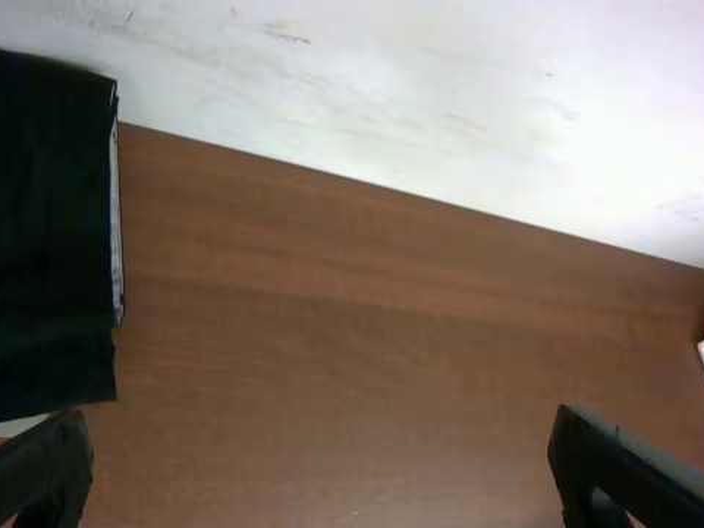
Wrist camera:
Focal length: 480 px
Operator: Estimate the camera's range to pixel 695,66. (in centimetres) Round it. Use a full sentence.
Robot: The distance from the camera to pixel 695,66 is 40 cm.
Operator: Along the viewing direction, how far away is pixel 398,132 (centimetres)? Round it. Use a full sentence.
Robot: Looking through the camera, pixel 398,132 is about 48 cm away.
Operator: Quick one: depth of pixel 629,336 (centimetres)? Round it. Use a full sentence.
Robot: Relative to the camera, pixel 629,336 sits at a depth of 72 cm.
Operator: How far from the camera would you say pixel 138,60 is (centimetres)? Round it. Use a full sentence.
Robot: Pixel 138,60 has a depth from the camera of 38 cm.
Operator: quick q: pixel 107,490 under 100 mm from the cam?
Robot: No
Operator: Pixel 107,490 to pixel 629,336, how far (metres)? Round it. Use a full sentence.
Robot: Measured point to point, pixel 107,490 and pixel 629,336 are 0.70 m apart.
